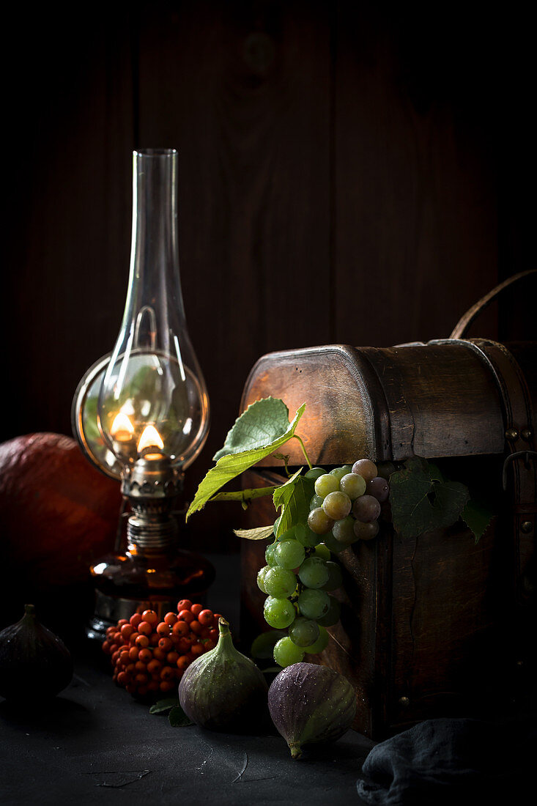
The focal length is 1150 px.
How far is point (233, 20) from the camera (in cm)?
90.7
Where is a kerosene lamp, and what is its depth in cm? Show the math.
Position in the image: (145, 411)
Edge pixels: (141, 609), (153, 149)
Size in the image = √((153 - 141)² + (609 - 149)²) = 460 px
Actual size ≈ 29.8 cm
Distance = focal length · actual size / size in the image = 1150 · 29.8 / 460 = 74.5 cm
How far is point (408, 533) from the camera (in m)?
0.57
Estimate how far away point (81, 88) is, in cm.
91.9
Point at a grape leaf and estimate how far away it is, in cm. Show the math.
Position in the image: (240, 459)
Edge pixels: (185, 517), (305, 403)
Size in the image = √((305 - 185)² + (517 - 403)²) = 166 px
Actual size ≈ 8.8 cm
Distance = focal length · actual size / size in the image = 1150 · 8.8 / 166 = 61.0 cm
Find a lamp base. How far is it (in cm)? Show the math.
Position in the image: (145, 585)
Edge pixels: (95, 601), (211, 564)
Size in the image = √((211 - 95)² + (601 - 564)²) = 122 px
Actual size ≈ 7.5 cm
Distance = focal length · actual size / size in the image = 1150 · 7.5 / 122 = 70.7 cm
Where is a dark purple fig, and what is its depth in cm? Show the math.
Position in the image: (224, 689)
Edge pixels: (218, 619), (238, 732)
Size in the image = √((238 - 218)² + (732 - 619)²) = 115 px
Actual size ≈ 5.9 cm
Distance = focal length · actual size / size in the image = 1150 · 5.9 / 115 = 59.0 cm
